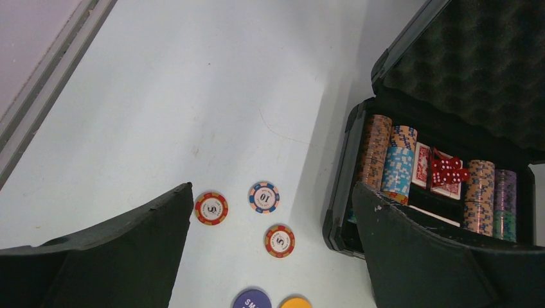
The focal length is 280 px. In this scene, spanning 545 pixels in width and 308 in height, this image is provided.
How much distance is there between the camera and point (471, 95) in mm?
376

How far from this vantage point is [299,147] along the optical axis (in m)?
0.39

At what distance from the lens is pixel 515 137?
420mm

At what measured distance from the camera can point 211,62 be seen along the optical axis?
388 millimetres

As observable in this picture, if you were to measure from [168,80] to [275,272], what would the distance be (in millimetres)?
284

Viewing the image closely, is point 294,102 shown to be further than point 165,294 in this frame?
Yes

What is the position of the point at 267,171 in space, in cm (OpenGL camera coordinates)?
(-0.9, -2.2, -37.3)

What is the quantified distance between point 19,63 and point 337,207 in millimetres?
437

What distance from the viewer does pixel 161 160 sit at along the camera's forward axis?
1.116ft

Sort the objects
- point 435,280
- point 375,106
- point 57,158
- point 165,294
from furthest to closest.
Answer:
point 375,106 → point 57,158 → point 165,294 → point 435,280

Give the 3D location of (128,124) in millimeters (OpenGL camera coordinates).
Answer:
(-180, 37, -339)

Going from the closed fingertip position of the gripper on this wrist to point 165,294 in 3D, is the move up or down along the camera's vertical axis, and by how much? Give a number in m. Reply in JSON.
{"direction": "down", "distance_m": 0.038}

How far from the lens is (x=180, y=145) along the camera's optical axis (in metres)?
0.35

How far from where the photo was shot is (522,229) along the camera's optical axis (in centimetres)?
41.7

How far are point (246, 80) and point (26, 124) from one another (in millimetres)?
269

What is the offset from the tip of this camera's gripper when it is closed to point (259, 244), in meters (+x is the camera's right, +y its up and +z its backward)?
(-0.018, -0.095, -0.199)

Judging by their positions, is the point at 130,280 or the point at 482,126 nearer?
the point at 130,280

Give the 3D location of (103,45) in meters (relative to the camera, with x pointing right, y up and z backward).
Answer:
(-0.220, 0.141, -0.353)

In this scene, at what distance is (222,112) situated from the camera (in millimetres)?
375

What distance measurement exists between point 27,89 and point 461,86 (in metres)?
0.56

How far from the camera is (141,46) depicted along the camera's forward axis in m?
0.37

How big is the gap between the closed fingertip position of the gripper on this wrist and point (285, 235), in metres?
0.23

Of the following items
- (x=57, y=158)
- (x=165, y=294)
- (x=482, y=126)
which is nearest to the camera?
(x=165, y=294)

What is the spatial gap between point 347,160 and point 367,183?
4.0cm

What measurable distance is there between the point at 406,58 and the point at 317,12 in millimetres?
187

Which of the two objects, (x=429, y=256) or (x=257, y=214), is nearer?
(x=429, y=256)

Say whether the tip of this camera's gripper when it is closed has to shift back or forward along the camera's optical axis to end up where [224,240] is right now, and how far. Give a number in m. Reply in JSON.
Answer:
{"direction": "forward", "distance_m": 0.189}
